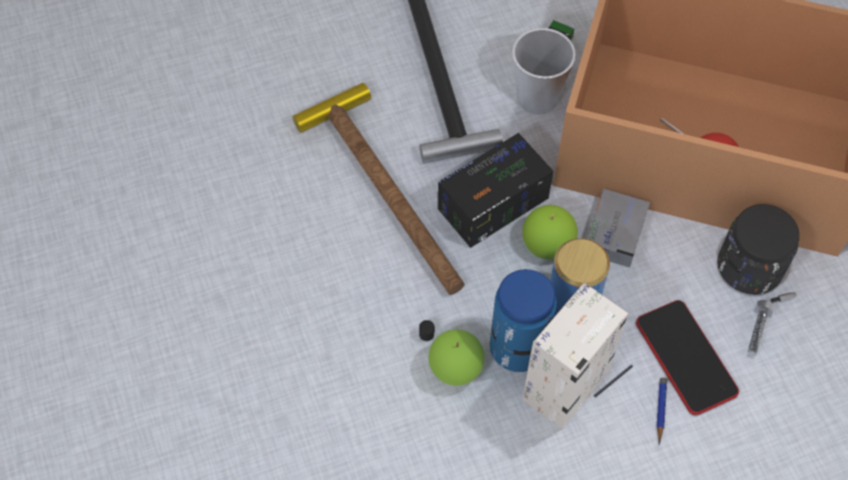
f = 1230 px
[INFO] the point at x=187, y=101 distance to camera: 1.72 m
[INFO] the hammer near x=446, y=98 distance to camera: 1.69 m
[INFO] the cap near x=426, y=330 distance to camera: 1.52 m
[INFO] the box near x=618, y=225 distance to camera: 1.59 m
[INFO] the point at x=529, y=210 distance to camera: 1.63 m
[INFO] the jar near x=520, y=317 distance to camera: 1.39 m
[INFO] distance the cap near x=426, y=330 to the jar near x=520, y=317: 0.17 m
